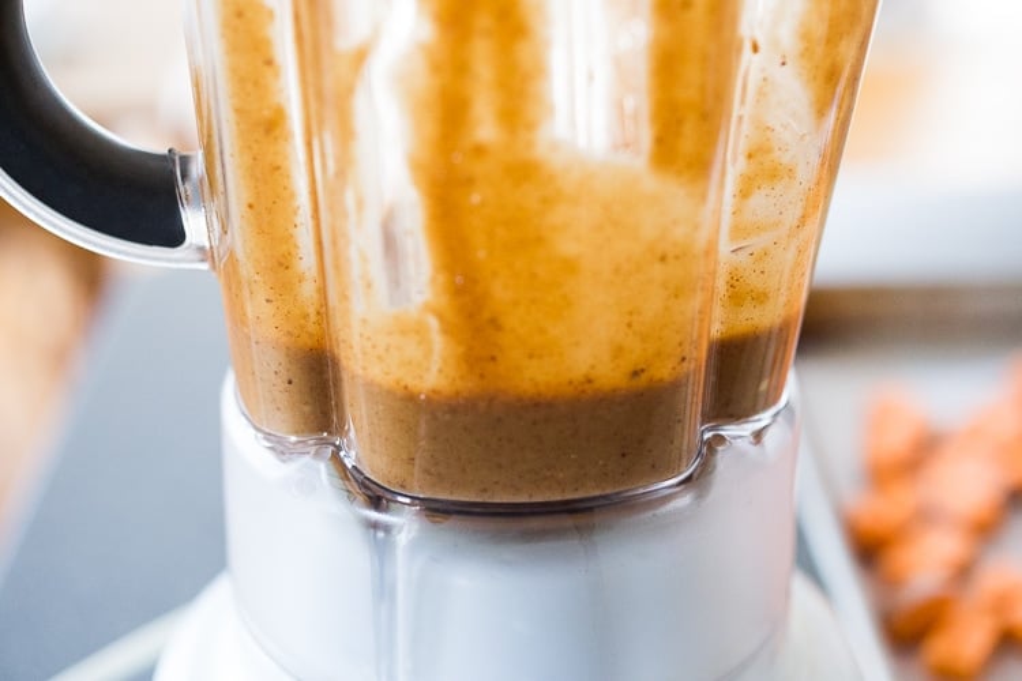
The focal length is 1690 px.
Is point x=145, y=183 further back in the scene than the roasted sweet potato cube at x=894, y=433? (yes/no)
no

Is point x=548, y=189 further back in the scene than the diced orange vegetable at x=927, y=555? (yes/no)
no

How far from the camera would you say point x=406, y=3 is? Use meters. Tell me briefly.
The distance from the camera to point x=406, y=3 is 0.240 m.

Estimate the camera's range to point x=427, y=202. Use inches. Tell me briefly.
The z-distance from the camera to point x=427, y=202 is 9.7 in.

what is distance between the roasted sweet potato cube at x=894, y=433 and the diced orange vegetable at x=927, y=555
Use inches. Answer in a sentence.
A straight line from the roasted sweet potato cube at x=894, y=433 to the diced orange vegetable at x=927, y=555 would be 1.8 in long.

